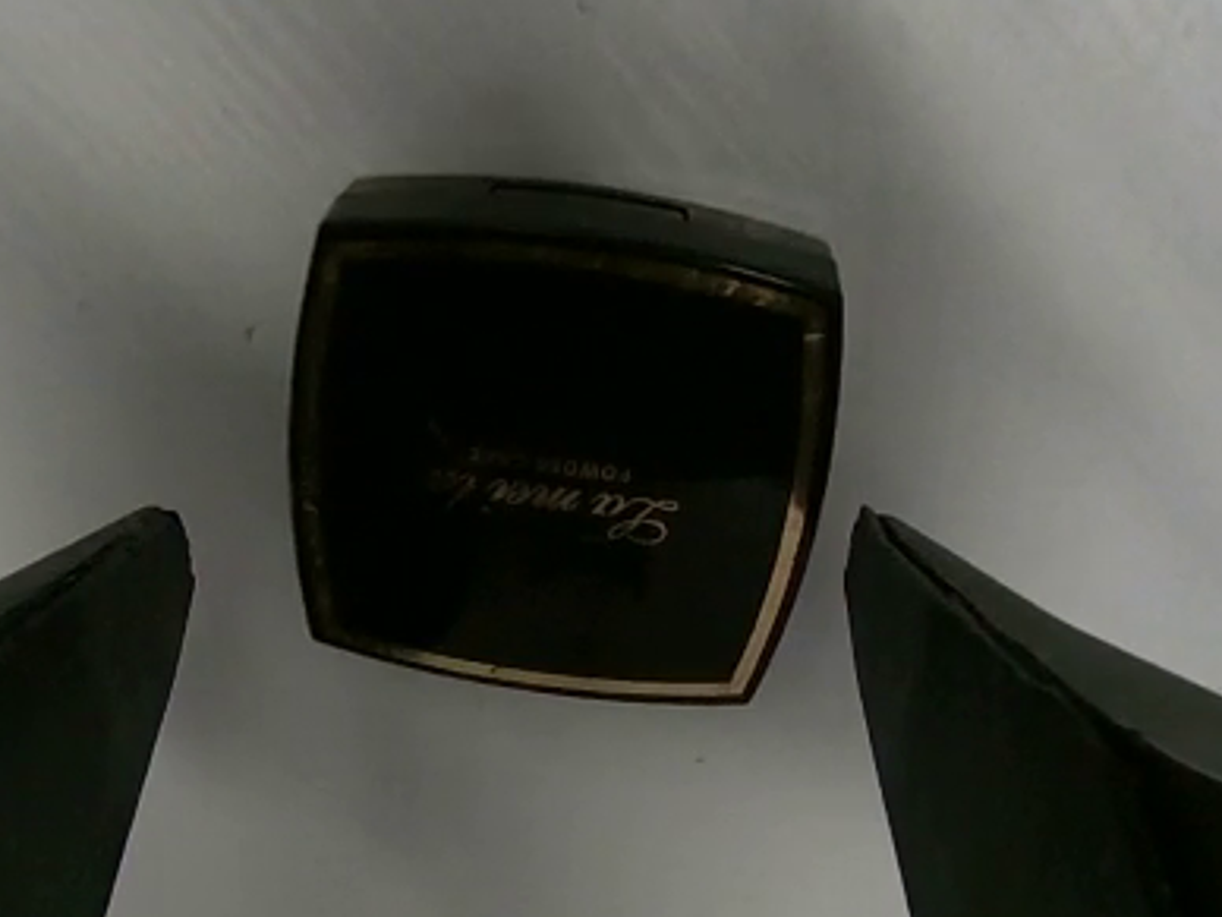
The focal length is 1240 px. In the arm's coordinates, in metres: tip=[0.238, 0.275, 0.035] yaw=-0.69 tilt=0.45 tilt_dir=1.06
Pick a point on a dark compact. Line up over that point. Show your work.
Dark compact: pixel (562, 386)
Spot straight below the gripper: (520, 520)
Offset right in the picture ≈ 0.005 m
Offset up in the picture ≈ 0.018 m
Picture right, in the arm's axes = (cos(yaw), sin(yaw)) = (cos(-0.69), sin(-0.69)) = (0.771, -0.637)
Picture up, in the arm's axes = (-sin(yaw), cos(yaw)) = (0.637, 0.771)
Move = offset right × picture right + offset up × picture up = 0.005 × (0.771, -0.637) + 0.018 × (0.637, 0.771) = (0.015, 0.011) m
Target = tip + move = (0.238, 0.275) + (0.015, 0.011) = (0.253, 0.286) m
Distance to move = √(0.015² + 0.011²) = 0.019 m
Lined up before the move (within 0.02 m)? 0.019 < 0.02, so yes
